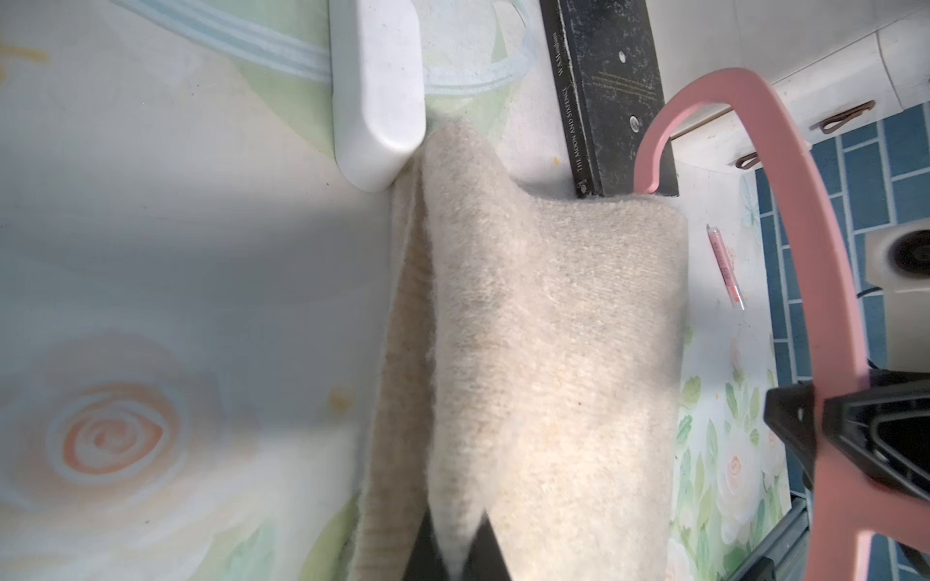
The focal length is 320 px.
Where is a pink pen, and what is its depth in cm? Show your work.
Location: (715, 236)
Edges: (711, 226), (739, 307)
Size in the image = √((739 - 711)² + (307 - 226)²) = 86 px
True size ≈ 12.4 cm
Depth = focal length · true size / size in the image = 320 · 12.4 / 86 = 46.1 cm
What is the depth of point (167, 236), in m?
0.131
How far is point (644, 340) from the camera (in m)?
0.175
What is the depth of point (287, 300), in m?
0.153
